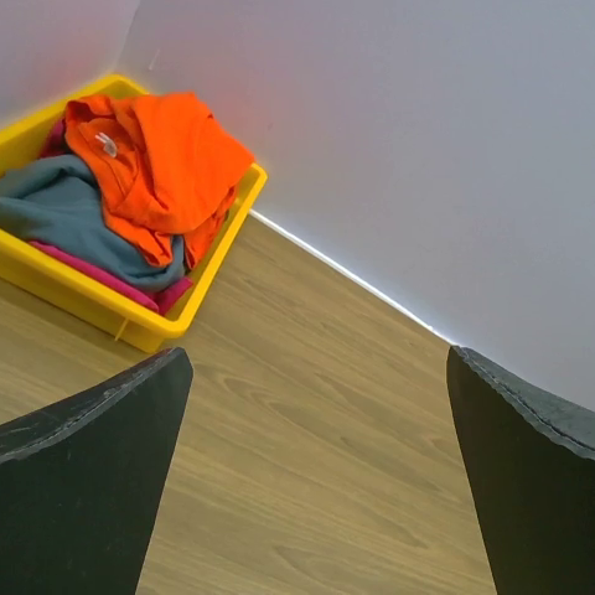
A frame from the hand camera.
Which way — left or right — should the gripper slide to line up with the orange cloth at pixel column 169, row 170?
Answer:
left
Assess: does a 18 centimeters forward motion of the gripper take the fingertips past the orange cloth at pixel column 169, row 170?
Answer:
no
